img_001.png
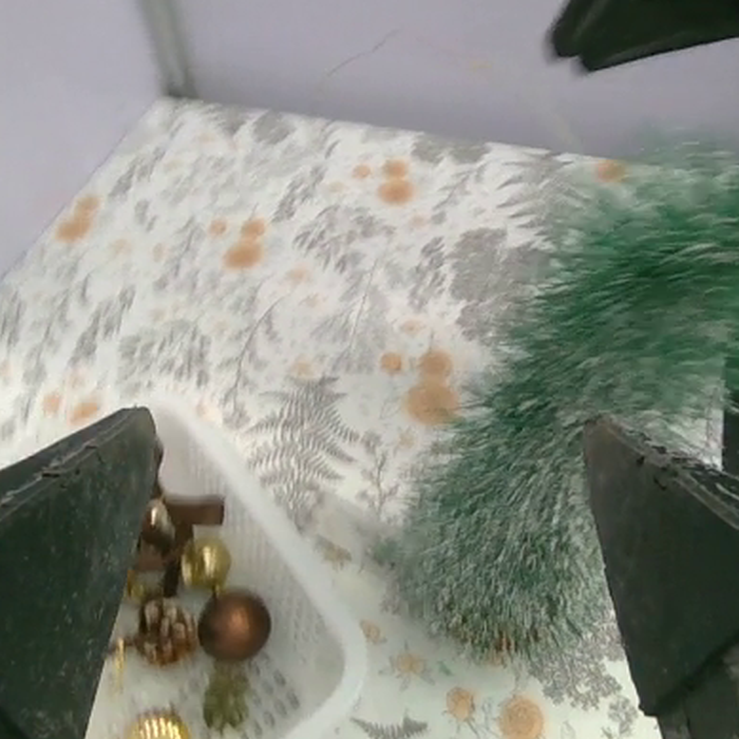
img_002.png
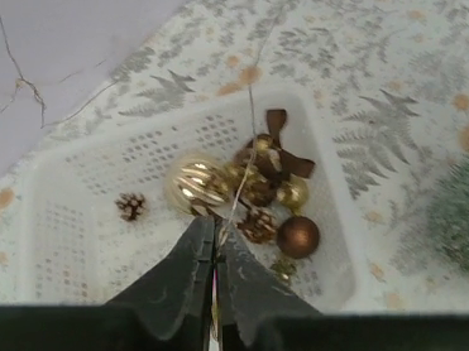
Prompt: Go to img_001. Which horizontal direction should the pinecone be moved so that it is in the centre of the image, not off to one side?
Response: right

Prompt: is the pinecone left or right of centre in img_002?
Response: left

